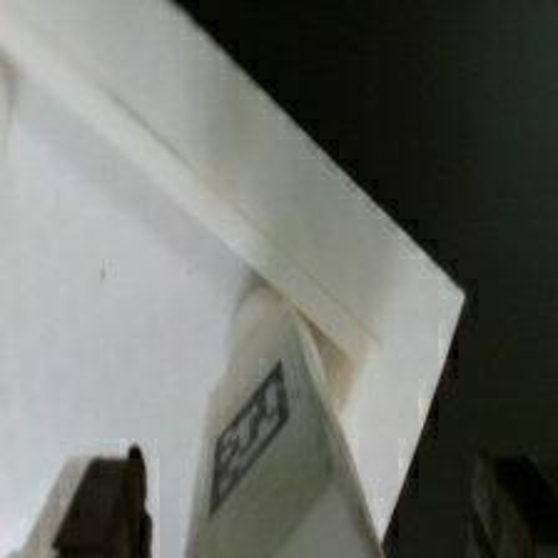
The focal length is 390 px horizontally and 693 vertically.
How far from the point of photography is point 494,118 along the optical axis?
147mm

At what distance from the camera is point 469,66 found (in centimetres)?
14.4

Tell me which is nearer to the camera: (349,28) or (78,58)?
(78,58)

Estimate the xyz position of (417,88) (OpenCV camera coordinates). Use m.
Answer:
(0.048, -0.038, 0.142)

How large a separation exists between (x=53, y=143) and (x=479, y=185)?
0.492ft

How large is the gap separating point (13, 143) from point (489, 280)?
0.171 m

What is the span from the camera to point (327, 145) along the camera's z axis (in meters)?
0.141

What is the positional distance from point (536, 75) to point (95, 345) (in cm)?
16.9

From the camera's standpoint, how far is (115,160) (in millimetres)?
130

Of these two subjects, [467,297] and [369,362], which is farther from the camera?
[467,297]

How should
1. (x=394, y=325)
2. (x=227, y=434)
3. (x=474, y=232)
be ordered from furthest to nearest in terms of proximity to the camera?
(x=474, y=232), (x=394, y=325), (x=227, y=434)

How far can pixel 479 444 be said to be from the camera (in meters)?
0.163

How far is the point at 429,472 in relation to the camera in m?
0.162

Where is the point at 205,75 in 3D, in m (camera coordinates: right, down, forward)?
(-0.021, -0.030, 0.107)

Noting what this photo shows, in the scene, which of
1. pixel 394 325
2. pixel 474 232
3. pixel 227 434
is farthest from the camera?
pixel 474 232

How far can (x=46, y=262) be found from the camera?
13.2 cm

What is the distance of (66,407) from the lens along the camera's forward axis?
0.138 m

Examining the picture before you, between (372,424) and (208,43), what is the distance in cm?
8.1

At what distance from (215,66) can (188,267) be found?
0.045 metres

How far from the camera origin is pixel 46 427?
5.45 inches

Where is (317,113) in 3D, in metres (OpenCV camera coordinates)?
(0.012, -0.032, 0.139)

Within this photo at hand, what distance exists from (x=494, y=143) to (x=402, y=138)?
0.036m
